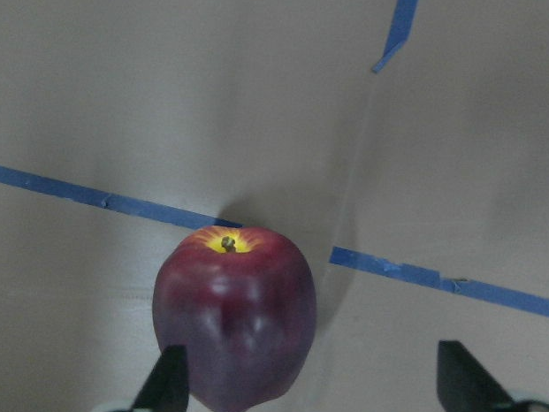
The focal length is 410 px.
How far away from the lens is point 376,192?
21.6 cm

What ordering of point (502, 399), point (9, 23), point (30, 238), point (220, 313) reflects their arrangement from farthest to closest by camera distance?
1. point (30, 238)
2. point (9, 23)
3. point (220, 313)
4. point (502, 399)

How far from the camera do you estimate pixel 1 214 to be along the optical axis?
0.817 feet

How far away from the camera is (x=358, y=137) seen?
0.212 metres

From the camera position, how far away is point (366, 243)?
22.1 centimetres

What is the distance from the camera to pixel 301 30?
0.207 metres

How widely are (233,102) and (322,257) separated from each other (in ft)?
0.317

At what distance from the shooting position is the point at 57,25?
224 millimetres

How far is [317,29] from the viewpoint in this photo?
20.6cm

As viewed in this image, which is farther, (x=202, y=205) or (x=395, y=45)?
(x=202, y=205)

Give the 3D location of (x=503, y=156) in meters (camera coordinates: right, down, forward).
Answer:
(0.115, -0.025, 0.204)

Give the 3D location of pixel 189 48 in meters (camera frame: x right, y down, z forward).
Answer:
(-0.045, -0.083, 0.216)

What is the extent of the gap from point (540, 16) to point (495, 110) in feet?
0.153

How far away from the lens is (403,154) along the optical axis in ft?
0.690

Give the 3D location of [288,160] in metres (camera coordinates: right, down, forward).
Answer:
(0.008, -0.024, 0.219)

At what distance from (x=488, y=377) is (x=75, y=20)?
0.249 m

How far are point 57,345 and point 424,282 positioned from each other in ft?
0.739

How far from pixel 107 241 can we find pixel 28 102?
0.091 meters

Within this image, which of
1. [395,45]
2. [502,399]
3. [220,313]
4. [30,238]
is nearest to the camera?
[502,399]

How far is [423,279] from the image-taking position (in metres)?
0.220

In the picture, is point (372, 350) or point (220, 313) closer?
point (220, 313)

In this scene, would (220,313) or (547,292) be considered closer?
(220,313)

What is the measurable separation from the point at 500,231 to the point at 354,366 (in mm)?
108
